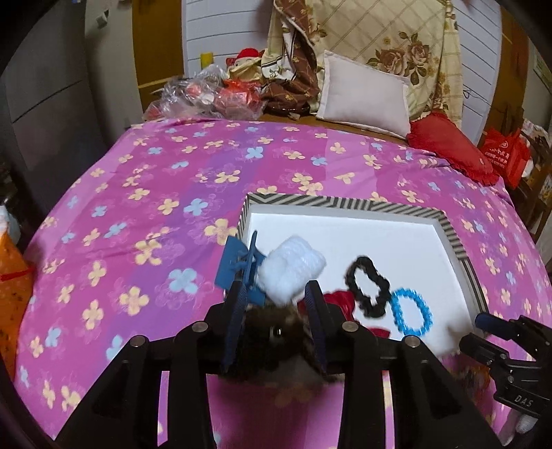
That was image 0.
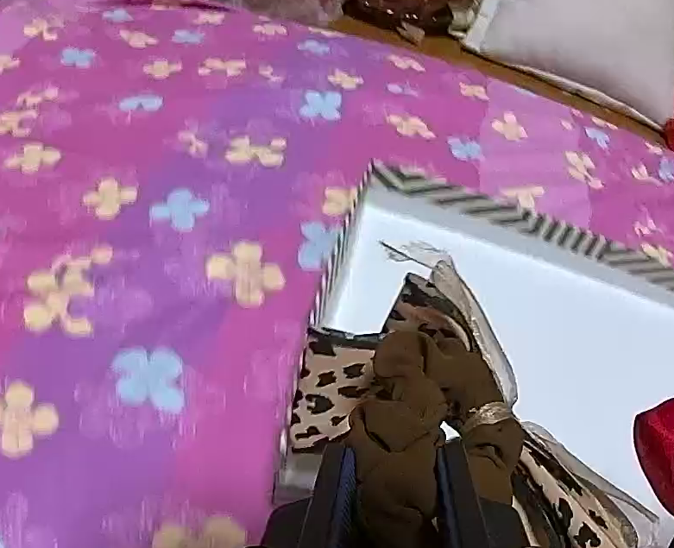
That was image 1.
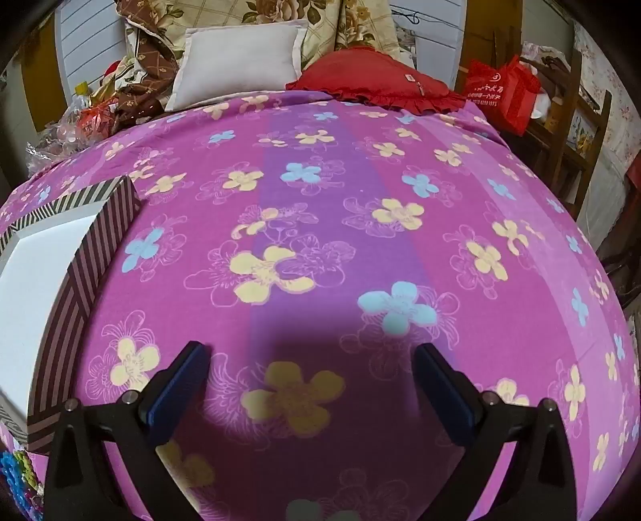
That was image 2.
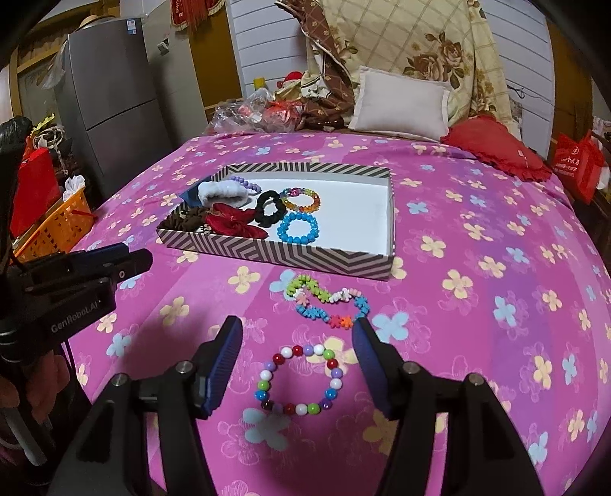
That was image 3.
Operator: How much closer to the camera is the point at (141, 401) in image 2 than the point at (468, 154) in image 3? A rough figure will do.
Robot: 42 cm
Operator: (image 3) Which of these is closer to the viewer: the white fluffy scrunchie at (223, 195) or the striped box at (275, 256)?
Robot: The striped box
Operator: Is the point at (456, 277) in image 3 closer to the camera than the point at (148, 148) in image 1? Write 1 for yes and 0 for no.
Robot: 1
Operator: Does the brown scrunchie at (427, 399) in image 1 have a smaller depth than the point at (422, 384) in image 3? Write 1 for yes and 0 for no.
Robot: 0
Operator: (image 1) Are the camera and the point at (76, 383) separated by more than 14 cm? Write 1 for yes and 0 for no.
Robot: 1
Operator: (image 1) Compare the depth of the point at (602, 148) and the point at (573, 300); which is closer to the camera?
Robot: The point at (573, 300)
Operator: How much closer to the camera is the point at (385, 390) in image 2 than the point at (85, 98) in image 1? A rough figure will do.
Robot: 31 cm
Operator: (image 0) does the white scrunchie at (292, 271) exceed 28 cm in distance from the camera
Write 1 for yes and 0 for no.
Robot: 0
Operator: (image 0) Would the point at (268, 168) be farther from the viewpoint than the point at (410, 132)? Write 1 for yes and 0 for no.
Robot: 0
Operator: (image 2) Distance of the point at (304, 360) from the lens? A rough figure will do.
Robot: 11 cm
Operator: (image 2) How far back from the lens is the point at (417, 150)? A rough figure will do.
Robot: 25 cm
